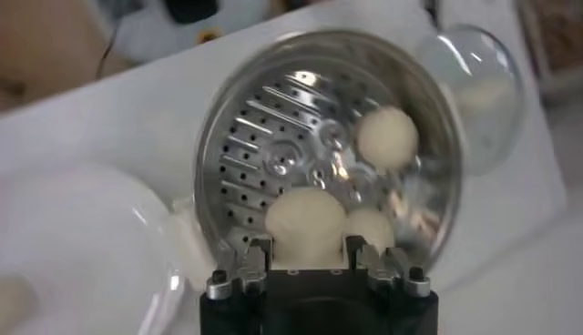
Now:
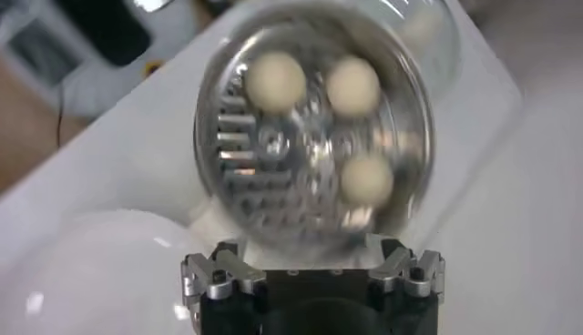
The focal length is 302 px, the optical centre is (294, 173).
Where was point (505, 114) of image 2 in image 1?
[539, 214]
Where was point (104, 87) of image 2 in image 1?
[157, 38]
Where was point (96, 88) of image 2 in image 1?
[149, 37]
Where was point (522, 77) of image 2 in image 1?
[573, 182]
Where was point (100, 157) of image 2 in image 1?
[115, 108]
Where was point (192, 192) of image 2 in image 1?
[190, 176]
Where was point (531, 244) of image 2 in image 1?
out of view
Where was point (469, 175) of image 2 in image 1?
[477, 262]
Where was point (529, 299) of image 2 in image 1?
out of view
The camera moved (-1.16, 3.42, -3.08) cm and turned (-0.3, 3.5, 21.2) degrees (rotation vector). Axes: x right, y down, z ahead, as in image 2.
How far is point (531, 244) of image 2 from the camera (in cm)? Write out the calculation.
Same point in image 1: out of view, so can't triangulate
Estimated depth ≈ 69.9 cm
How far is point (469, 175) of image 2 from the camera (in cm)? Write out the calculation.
Same point in image 1: (477, 262)
Lens distortion: small
Corrected for the turn = (477, 262) rotated by (0.3, -3.5, -21.2) degrees = (471, 191)
Parallax in y = 191 - 175 = 16 px
Pixels from centre = 191 - 173 = 18 px
Depth = (focal length * move down - pixels from centre * move ahead) / parallax = (302 * 3.42 - 18 * (-3.08)) / 16 = (1032.84 - (-55.44)) / 16 = 1088.28 / 16 = 68.0 cm
